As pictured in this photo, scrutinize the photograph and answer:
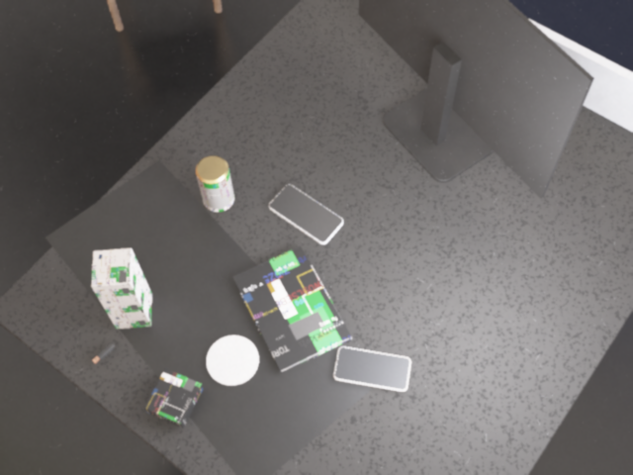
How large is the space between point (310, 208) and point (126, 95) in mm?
1523

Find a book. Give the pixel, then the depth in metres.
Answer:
(291, 309), 1.672 metres

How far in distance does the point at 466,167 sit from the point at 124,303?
30.45 inches

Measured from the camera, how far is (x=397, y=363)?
5.324ft

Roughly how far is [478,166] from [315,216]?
37.4 centimetres

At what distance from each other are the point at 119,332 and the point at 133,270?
19.5cm

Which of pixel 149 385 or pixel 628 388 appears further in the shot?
pixel 628 388

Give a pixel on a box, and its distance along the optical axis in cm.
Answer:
(174,398), 157.5 cm

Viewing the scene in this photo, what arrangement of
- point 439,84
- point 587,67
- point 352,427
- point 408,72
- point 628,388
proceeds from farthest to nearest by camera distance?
point 628,388 → point 408,72 → point 587,67 → point 439,84 → point 352,427

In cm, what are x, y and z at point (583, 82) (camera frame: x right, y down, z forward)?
(42.5, -24.7, 135.7)

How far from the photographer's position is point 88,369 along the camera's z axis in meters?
1.636

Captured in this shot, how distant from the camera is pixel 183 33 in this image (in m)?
3.211

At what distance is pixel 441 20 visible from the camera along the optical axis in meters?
1.612

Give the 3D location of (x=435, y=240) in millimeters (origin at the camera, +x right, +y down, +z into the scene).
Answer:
(246, 7, 1756)

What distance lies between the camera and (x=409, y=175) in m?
1.832

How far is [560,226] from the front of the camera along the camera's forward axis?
1.768 m

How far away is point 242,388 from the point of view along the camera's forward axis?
161.3 cm

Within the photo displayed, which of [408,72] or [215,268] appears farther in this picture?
[408,72]

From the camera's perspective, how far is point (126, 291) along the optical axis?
5.011 ft
